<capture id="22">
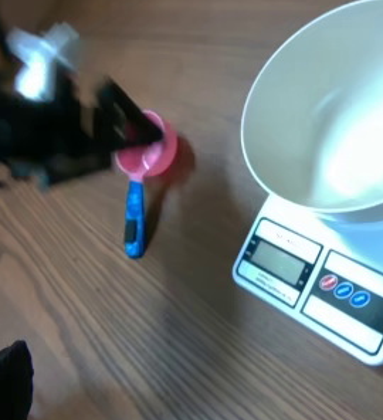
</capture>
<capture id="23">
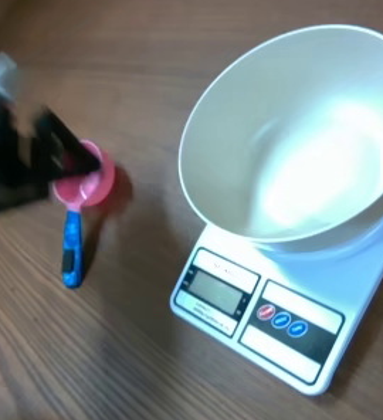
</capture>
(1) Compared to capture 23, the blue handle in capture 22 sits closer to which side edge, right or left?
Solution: Right
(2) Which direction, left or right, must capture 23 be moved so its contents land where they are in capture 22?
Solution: Right
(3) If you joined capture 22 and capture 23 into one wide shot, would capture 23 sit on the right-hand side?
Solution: Yes
